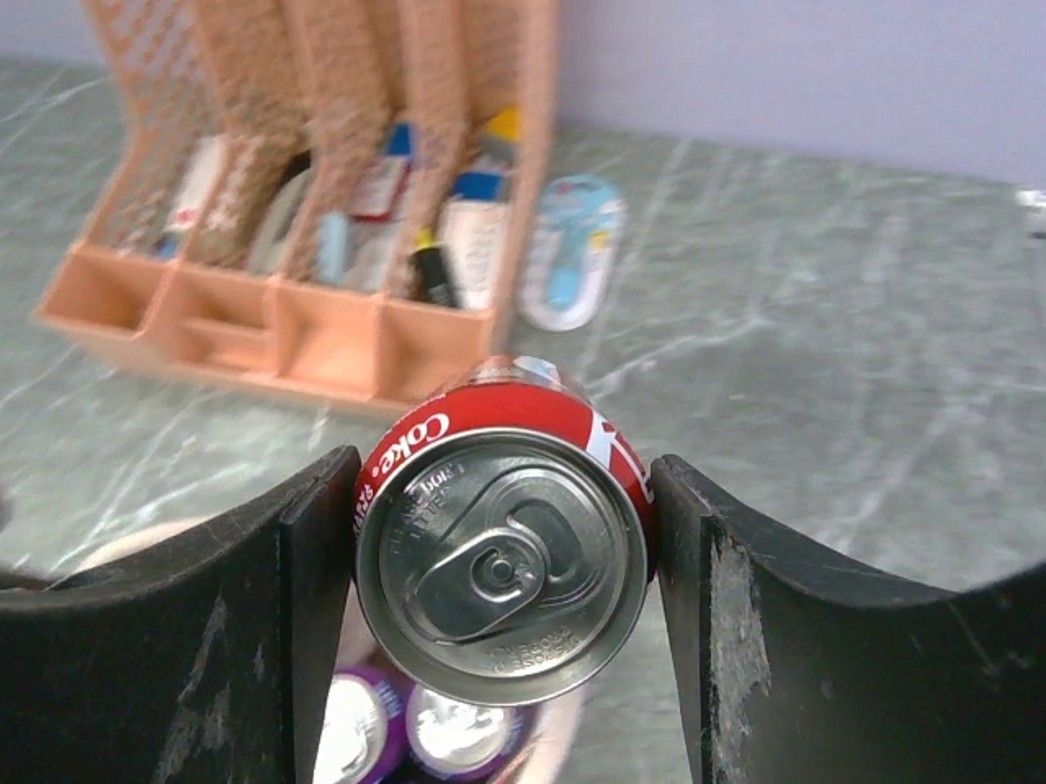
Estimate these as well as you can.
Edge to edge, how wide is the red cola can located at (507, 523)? 6.0 centimetres.
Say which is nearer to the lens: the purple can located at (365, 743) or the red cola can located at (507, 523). The red cola can.
